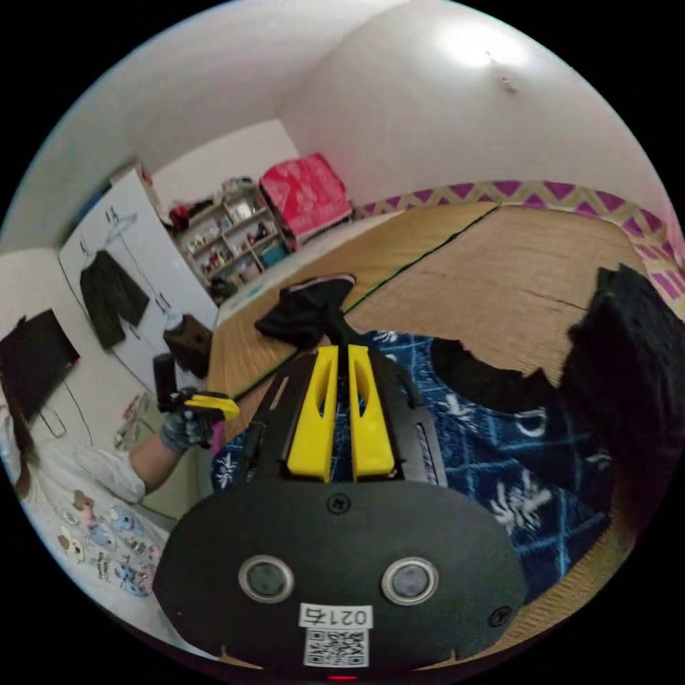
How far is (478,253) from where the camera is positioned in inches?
24.31

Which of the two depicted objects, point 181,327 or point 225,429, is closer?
point 225,429

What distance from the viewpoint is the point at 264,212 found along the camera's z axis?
7.699ft

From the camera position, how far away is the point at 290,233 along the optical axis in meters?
2.389

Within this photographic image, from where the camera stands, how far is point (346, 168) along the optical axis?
2.037 meters

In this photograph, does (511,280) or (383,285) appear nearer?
(511,280)

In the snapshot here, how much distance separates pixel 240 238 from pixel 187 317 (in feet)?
4.248

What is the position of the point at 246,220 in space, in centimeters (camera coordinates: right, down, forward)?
(-135.8, -174.3, 227.9)

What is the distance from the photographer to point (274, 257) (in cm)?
259.4

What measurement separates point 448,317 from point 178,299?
2.518m

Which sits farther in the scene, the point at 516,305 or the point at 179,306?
the point at 179,306

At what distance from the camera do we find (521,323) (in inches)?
13.70

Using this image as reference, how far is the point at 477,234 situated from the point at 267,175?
2678 millimetres

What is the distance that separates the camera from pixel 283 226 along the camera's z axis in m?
2.387

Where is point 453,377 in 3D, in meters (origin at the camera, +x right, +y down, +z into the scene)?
(0.193, 0.055, 0.325)

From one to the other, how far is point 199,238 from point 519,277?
3160mm

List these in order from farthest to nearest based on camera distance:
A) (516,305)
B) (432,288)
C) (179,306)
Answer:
(179,306) > (432,288) > (516,305)

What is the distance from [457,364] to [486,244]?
668 millimetres

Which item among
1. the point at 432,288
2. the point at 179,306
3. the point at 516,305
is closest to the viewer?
the point at 516,305

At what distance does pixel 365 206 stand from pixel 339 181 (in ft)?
1.929

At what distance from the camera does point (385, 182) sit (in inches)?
70.38

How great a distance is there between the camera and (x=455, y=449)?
234mm

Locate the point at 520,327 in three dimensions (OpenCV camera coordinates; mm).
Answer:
(391, -44, 344)
